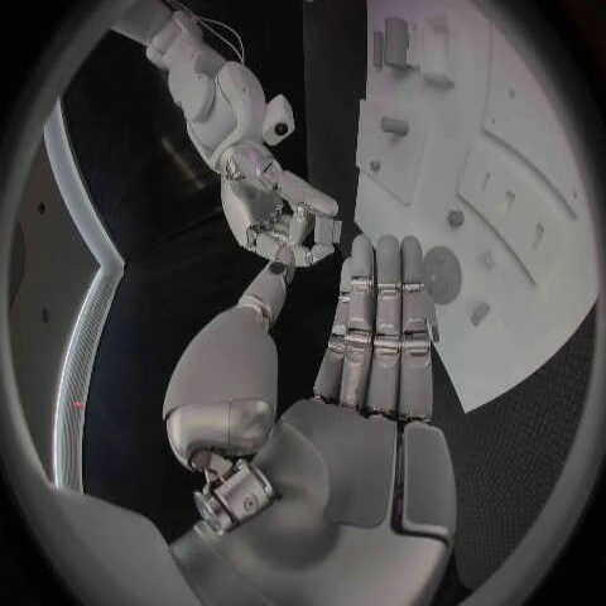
<question>How far away from the viewer does the surface at (386, 124) sit? Roughly is fine.</question>
<answer>15 centimeters</answer>
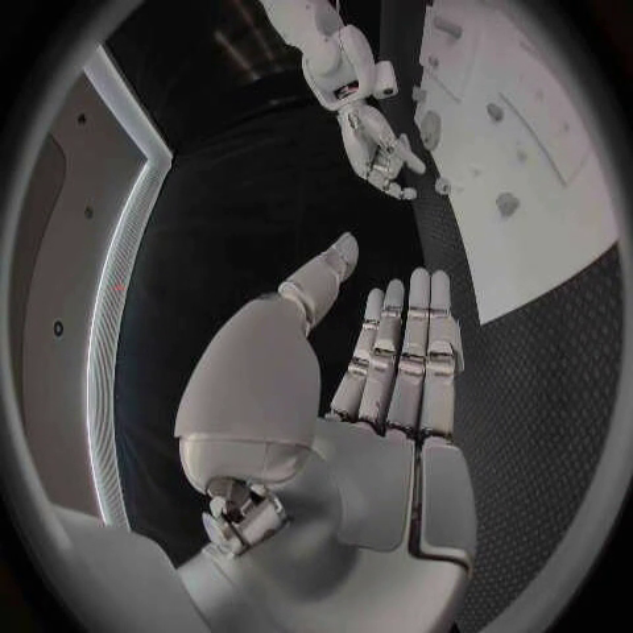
<question>How far away from the viewer does the surface at (447, 190) sit? Roughly is fine.</question>
<answer>21 centimeters</answer>
